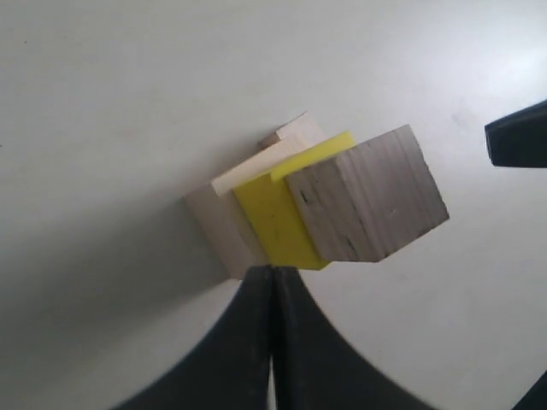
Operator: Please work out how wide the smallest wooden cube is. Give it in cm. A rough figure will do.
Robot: ~7 cm
